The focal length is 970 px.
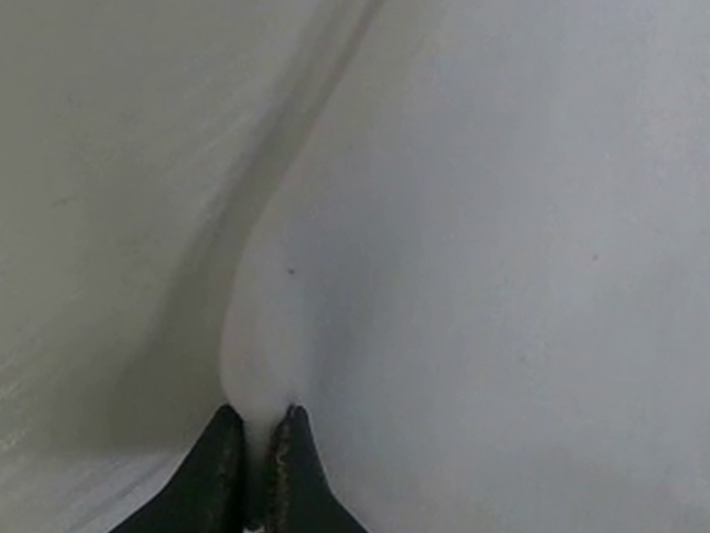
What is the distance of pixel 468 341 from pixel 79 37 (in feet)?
0.25

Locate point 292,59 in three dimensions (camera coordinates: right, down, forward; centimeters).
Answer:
(-0.9, -2.8, 13.4)

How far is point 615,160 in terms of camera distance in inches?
6.00

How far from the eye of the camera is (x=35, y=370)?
0.451 feet

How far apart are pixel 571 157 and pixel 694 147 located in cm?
2.1

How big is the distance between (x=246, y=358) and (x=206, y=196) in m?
0.03

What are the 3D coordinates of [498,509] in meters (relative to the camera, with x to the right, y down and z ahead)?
(0.025, 0.043, 0.168)

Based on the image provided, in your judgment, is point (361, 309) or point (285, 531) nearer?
point (285, 531)

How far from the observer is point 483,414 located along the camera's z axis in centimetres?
16.1

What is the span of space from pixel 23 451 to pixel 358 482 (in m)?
0.05

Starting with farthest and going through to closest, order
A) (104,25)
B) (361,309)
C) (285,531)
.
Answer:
1. (361,309)
2. (104,25)
3. (285,531)

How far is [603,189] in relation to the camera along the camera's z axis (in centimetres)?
15.3

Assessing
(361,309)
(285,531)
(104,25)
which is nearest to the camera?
(285,531)

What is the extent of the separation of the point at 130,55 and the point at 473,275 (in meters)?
0.06

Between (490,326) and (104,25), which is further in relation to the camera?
(490,326)

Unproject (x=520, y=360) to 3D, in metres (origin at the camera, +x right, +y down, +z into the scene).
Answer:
(0.027, 0.016, 0.159)

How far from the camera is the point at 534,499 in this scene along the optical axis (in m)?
0.17

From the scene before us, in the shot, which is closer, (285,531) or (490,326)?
(285,531)

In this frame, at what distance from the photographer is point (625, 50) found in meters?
0.15

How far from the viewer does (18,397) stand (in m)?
0.14

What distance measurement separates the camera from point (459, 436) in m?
0.16

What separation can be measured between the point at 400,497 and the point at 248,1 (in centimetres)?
8.4

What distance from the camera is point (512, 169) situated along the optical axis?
0.15m
